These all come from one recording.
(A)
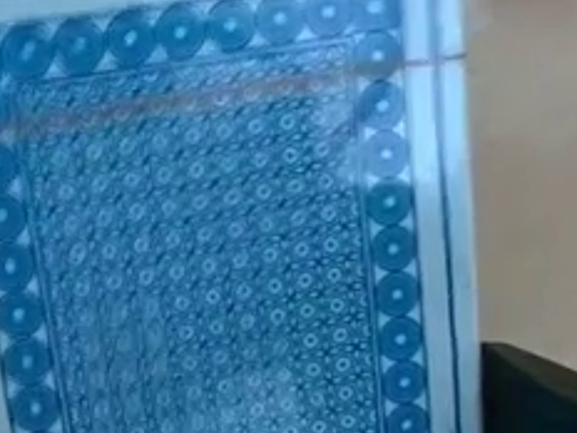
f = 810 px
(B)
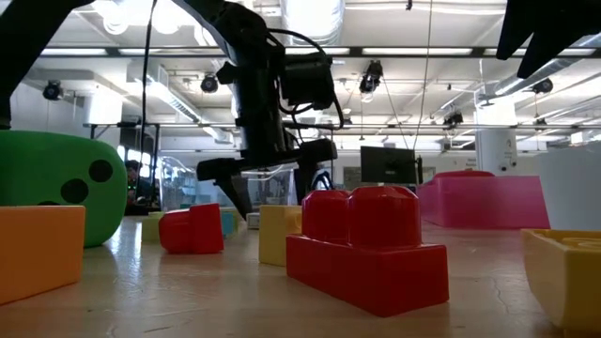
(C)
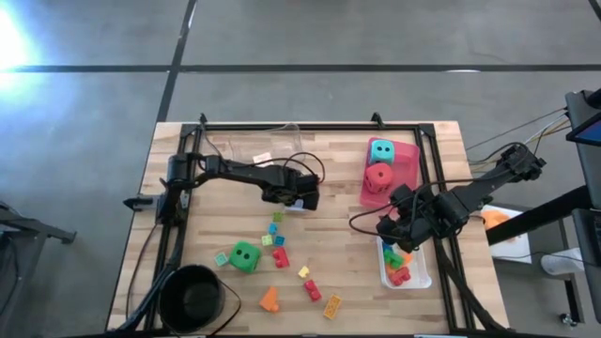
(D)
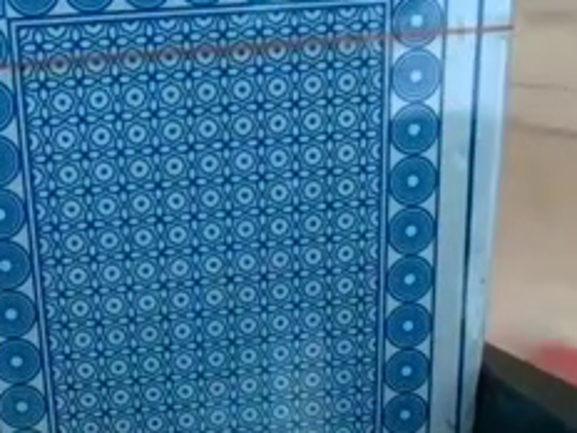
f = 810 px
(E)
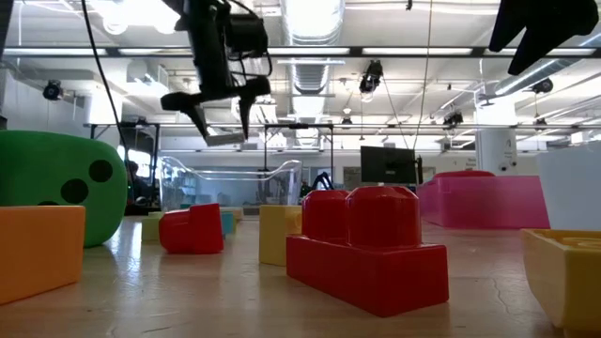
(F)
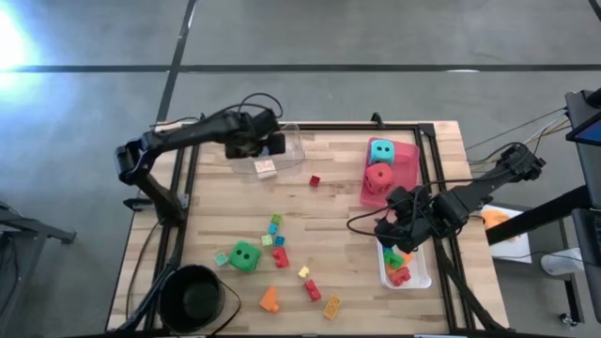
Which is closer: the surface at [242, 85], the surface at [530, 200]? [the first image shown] The surface at [242, 85]
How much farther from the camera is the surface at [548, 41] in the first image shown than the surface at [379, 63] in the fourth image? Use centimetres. 3.2 cm
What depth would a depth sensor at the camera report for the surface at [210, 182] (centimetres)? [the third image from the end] 8.1 cm
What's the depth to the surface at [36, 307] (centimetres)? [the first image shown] 8.0 cm
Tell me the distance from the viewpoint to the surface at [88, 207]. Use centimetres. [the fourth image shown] 7.9 cm
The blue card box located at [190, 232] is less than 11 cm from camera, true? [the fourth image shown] Yes
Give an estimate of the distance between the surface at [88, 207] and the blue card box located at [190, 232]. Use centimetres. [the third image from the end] 1.1 cm
